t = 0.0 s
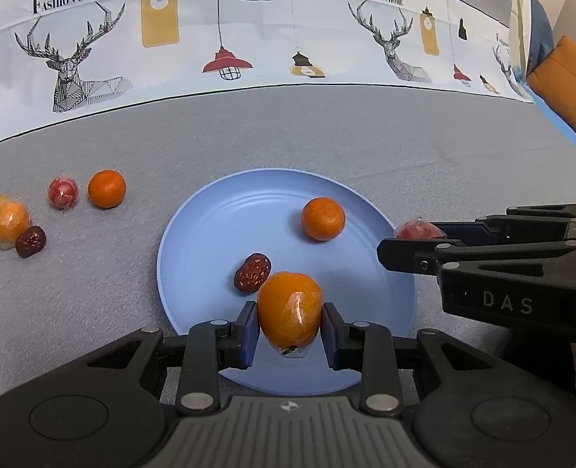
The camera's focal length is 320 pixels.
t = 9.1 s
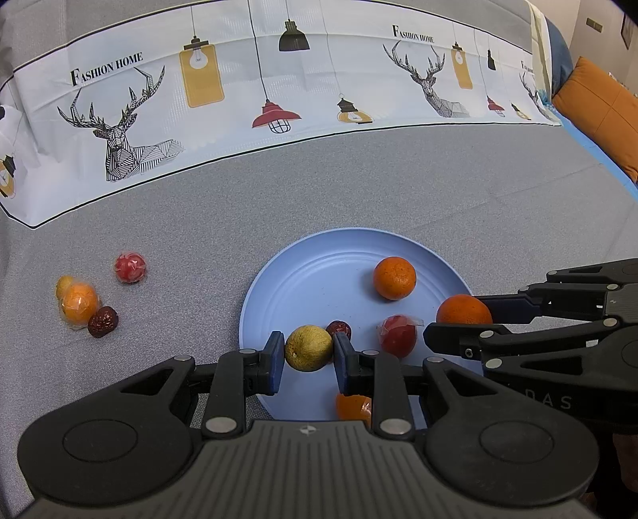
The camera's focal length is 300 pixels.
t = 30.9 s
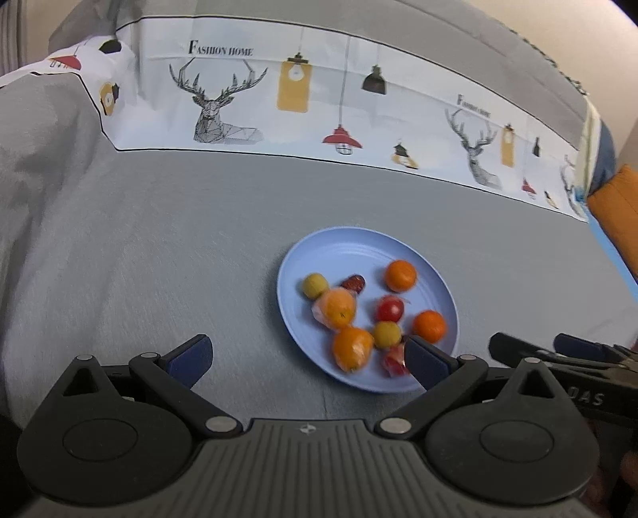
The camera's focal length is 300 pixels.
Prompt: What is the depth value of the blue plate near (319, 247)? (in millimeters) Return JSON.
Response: {"result_mm": 333}

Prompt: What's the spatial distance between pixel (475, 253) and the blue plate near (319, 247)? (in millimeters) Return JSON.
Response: {"result_mm": 274}

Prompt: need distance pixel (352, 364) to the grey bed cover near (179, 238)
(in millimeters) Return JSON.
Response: {"result_mm": 228}

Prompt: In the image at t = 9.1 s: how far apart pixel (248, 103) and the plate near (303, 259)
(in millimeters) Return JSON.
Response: {"result_mm": 319}

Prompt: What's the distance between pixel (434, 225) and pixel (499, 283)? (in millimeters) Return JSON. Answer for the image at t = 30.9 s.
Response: {"result_mm": 143}

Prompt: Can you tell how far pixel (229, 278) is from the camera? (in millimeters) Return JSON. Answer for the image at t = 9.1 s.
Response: {"result_mm": 265}

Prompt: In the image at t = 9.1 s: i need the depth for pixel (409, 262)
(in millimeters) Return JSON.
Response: {"result_mm": 271}

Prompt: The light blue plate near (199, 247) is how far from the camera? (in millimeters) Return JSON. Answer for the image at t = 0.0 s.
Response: {"result_mm": 245}

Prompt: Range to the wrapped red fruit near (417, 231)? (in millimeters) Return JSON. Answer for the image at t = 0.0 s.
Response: {"result_mm": 174}

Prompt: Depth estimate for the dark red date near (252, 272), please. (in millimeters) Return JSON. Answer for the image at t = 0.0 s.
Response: {"result_mm": 227}

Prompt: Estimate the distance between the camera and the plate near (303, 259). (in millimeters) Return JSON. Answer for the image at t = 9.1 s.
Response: {"result_mm": 262}

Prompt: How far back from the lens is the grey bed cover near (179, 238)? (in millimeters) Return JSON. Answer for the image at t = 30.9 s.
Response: {"result_mm": 312}

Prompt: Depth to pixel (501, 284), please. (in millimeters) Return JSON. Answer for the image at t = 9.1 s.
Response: {"result_mm": 278}

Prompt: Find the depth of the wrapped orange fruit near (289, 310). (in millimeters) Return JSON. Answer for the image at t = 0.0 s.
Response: {"result_mm": 137}

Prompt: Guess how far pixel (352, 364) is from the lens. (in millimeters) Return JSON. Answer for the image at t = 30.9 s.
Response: {"result_mm": 237}

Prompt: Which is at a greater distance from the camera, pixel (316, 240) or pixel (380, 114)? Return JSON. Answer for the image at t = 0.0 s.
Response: {"result": "pixel (380, 114)"}

